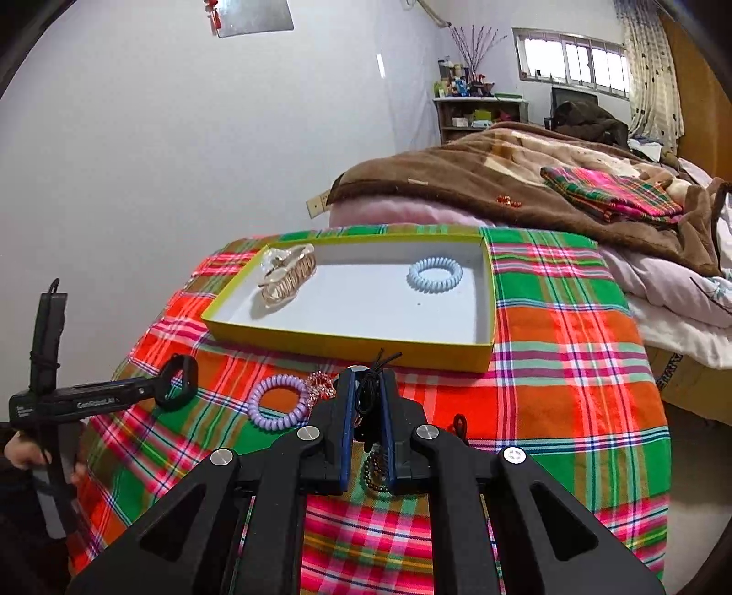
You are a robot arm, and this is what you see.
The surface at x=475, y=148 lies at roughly 66.5 cm from the camera.
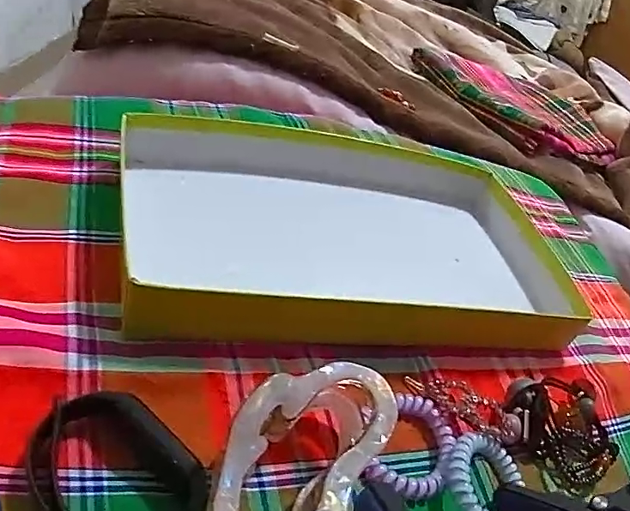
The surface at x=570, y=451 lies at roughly 25.0 cm from the camera.
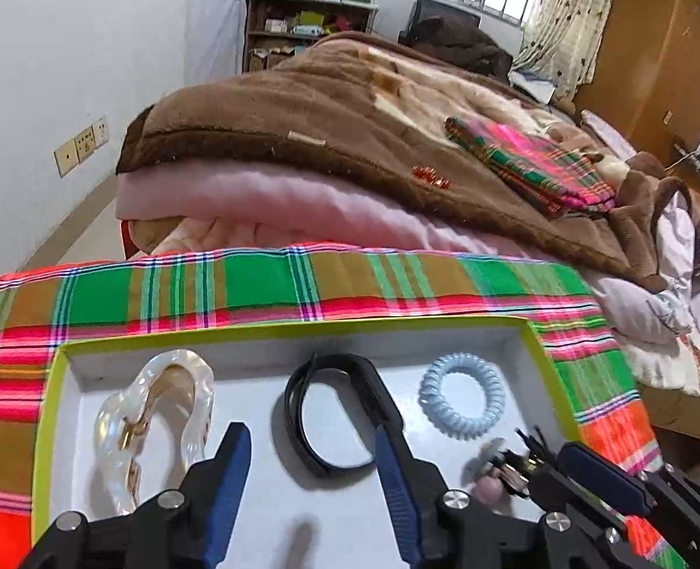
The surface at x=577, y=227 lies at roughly 49.6 cm from the camera.
